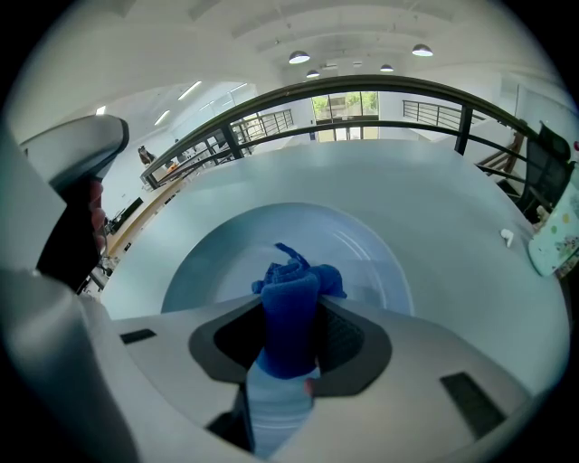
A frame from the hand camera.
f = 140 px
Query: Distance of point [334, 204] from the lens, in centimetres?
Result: 21.3
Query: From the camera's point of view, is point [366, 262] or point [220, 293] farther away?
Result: point [220, 293]
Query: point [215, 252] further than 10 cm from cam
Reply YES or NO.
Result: YES
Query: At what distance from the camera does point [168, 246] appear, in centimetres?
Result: 25.2
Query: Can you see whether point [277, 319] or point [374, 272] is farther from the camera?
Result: point [374, 272]
